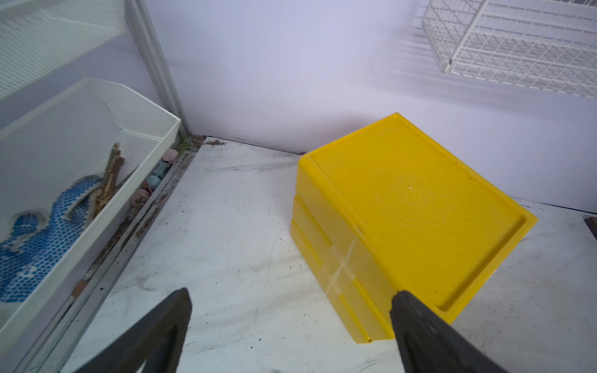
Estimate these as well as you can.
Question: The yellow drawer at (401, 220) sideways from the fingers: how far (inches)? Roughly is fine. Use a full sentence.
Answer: Laterally, the yellow drawer at (401, 220) lies away from the gripper tips by 4 in right.

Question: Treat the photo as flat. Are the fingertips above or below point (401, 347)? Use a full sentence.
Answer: In the photo, the fingertips are above point (401, 347).

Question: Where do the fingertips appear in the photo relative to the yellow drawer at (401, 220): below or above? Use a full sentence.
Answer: In the photo, the fingertips are below the yellow drawer at (401, 220).

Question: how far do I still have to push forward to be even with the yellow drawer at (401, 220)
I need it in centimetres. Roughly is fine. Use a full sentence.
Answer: Along the gripper's pointing direction, the yellow drawer at (401, 220) lies ahead of the fingertips by 12 cm.

